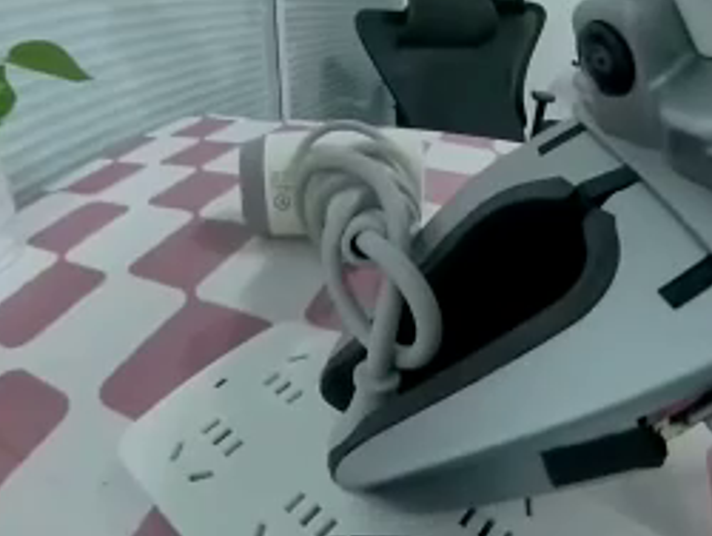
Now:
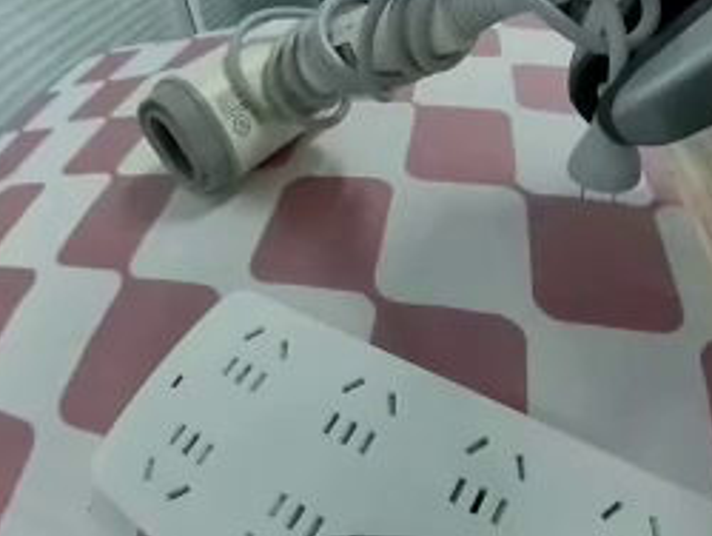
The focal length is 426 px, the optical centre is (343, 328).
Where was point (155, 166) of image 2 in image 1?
[235, 216]
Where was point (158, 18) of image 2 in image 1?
[251, 101]
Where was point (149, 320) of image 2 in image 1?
[203, 334]
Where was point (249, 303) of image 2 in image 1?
[297, 334]
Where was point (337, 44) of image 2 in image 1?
moved
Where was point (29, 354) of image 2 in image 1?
[83, 340]
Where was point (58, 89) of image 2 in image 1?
[155, 135]
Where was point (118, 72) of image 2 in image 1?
[213, 135]
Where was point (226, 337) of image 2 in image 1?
[271, 357]
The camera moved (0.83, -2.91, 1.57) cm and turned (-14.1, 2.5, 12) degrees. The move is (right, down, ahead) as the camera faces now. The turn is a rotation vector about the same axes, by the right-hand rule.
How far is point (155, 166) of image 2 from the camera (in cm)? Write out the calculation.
Same point in image 1: (235, 216)
Lens distortion: too large to triangulate
Depth ~ 28.0 cm
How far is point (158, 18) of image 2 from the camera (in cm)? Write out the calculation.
Same point in image 1: (251, 101)
Lens distortion: too large to triangulate
Depth ~ 67.6 cm
